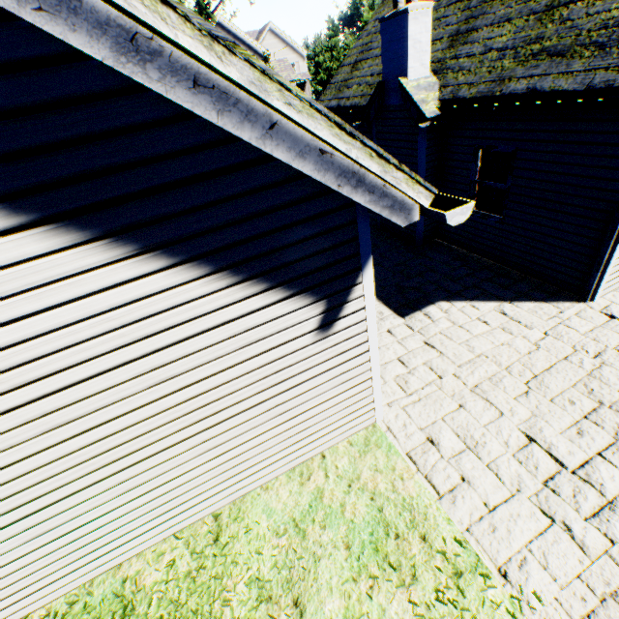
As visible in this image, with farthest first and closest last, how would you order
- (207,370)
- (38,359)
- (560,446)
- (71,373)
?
1. (560,446)
2. (207,370)
3. (71,373)
4. (38,359)

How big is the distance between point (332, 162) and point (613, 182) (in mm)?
5683

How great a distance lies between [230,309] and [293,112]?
1642mm

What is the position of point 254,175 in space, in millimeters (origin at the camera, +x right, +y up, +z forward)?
(-409, 1002, 2314)

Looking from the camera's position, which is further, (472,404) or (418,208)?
(472,404)

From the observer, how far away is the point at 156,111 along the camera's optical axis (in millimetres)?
1903

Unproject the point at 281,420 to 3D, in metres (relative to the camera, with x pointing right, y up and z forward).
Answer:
(-0.34, -1.35, 3.78)

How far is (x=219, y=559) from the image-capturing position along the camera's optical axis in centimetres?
366

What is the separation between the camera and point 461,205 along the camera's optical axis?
2.38m

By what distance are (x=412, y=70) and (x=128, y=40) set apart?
772 cm

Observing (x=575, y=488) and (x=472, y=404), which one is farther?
(x=472, y=404)

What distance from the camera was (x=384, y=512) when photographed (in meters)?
3.75

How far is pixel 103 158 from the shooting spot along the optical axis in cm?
191

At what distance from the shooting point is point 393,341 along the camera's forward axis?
6.02 m

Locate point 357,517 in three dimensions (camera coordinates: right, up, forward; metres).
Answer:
(0.58, -2.52, 3.75)

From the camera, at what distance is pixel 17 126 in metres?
1.69

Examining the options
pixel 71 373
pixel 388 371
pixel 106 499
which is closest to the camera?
pixel 71 373

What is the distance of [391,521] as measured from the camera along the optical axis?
3.65m

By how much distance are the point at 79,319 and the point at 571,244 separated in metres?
7.66

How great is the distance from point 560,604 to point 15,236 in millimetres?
5330

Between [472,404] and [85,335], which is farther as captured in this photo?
[472,404]

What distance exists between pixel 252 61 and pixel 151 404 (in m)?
2.79

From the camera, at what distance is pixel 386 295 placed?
7277mm
